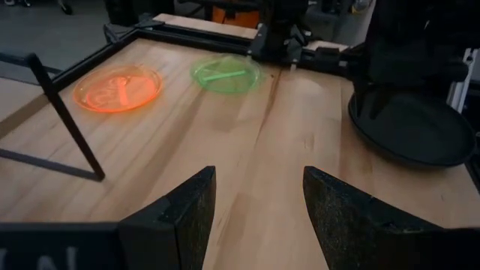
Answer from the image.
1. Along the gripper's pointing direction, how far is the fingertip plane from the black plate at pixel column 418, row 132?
0.304 m.
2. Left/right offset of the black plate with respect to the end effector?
0.300 m right.
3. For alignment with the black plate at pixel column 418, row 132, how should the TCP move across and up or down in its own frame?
0.300 m right; 0.080 m down.
